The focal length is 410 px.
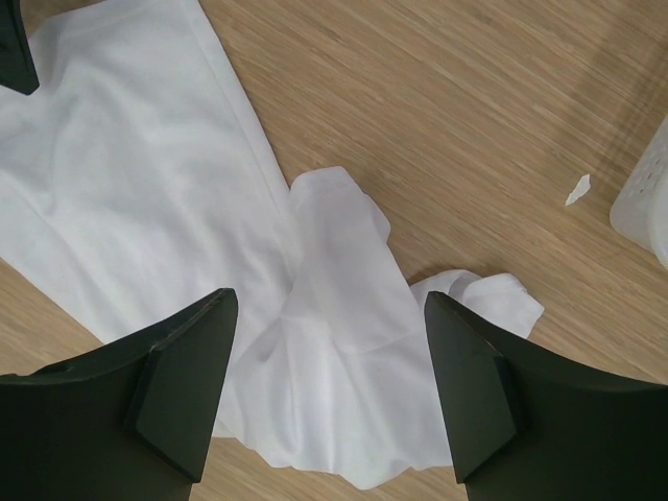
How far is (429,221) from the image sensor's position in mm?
319

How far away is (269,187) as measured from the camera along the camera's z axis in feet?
1.043

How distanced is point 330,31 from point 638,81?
0.241m

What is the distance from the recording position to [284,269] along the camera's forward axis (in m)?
0.322

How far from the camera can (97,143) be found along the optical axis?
31.7cm

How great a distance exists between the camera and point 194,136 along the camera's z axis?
12.44 inches

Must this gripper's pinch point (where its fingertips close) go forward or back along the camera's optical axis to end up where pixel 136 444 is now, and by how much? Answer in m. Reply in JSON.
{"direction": "back", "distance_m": 0.072}

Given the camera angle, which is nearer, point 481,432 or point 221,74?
point 481,432

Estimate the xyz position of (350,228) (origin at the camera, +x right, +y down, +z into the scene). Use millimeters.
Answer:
(11, -17, 310)

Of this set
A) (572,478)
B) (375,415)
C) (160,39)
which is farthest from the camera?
(160,39)

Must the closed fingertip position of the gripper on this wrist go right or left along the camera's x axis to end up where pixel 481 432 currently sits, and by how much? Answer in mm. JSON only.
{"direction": "right", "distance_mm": 36}

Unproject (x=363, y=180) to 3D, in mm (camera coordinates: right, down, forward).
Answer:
(22, -54, 317)

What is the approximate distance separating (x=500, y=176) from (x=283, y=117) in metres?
0.175

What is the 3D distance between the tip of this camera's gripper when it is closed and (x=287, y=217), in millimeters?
179

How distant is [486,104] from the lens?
314mm

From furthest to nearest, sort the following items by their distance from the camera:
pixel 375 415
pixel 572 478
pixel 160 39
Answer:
pixel 160 39, pixel 375 415, pixel 572 478

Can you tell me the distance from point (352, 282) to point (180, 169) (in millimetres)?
161

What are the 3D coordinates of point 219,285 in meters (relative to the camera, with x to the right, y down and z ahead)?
(-0.091, 0.028, 0.322)

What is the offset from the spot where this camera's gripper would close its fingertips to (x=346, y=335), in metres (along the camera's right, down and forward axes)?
(0.010, 0.041, 0.131)

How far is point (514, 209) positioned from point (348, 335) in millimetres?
163

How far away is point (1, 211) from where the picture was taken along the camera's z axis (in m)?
0.320

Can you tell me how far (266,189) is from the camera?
0.318 m

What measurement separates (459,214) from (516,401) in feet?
0.842

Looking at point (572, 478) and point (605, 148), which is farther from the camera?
point (605, 148)

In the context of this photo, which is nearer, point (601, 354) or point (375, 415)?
point (375, 415)

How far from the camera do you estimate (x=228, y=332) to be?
14.1 cm

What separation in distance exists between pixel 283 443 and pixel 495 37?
13.45 inches
